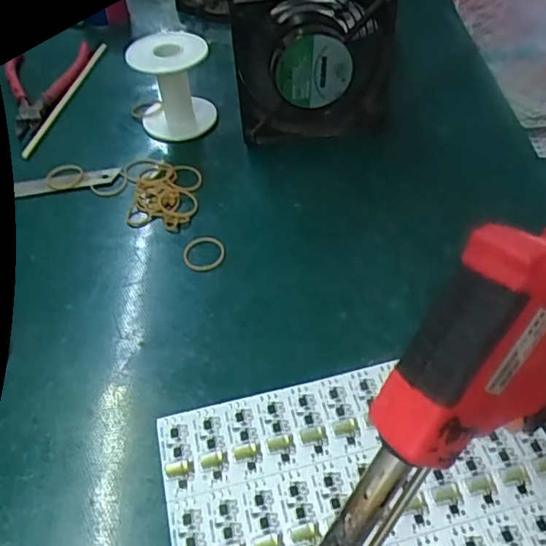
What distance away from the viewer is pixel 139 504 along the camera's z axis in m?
0.28

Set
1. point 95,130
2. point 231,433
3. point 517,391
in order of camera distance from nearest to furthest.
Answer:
1. point 517,391
2. point 231,433
3. point 95,130

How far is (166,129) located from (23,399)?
0.862 ft

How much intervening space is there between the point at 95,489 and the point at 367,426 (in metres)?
0.15

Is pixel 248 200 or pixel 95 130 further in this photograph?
pixel 95 130

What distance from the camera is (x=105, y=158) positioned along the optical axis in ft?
1.54

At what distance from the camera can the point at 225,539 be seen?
27.0cm

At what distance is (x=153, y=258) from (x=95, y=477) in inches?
6.07

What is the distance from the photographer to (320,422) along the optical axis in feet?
1.02

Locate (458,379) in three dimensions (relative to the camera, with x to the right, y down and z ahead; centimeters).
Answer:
(5.8, 3.3, 17.8)

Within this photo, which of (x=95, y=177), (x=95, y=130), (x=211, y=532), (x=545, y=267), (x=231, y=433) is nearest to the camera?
(x=545, y=267)

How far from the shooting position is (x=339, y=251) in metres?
0.40

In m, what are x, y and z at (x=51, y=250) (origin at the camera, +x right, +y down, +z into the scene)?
(-0.158, -0.016, 0.402)

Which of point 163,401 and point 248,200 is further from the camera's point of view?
point 248,200

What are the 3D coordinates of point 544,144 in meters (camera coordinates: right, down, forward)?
(0.433, -0.205, 0.899)

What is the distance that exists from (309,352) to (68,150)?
283mm

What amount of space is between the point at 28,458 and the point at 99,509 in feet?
0.17

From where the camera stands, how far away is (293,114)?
46.2 cm

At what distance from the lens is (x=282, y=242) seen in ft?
1.32

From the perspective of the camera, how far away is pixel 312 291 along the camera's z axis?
0.37 metres

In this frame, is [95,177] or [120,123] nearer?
[95,177]

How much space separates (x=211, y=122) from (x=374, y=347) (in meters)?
0.27

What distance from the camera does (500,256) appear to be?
177 millimetres
